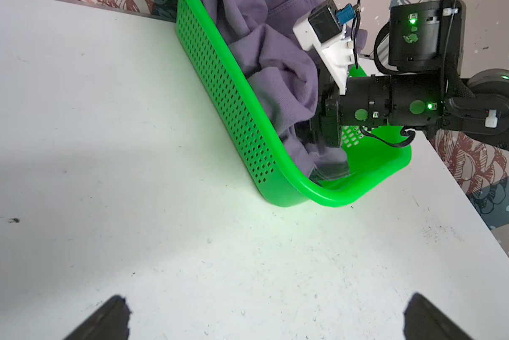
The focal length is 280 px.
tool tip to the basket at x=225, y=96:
10.9 inches
